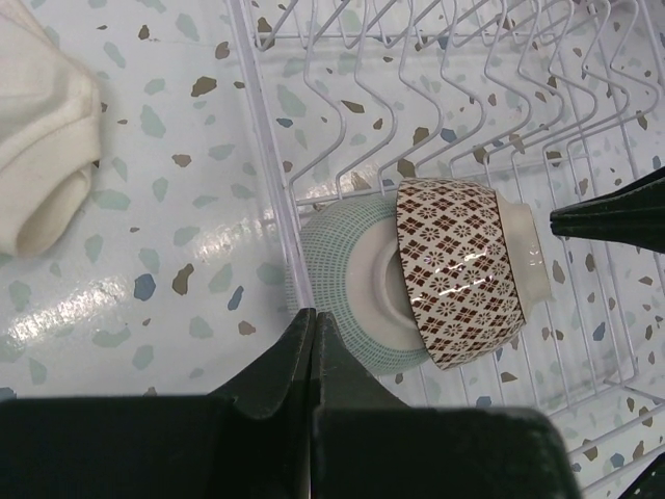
For the rack at column 419, row 62 versus the patterned bowl at column 470, row 246 in the camera frame, the vertical direction is up.
Relative to the gripper, the patterned bowl at column 470, row 246 is on the right.
Pushing the patterned bowl at column 470, row 246 to the rack at column 419, row 62 moves it, in depth from the camera, farther
The correct sideways move for the gripper to line up with the rack at column 419, row 62 is to the right.
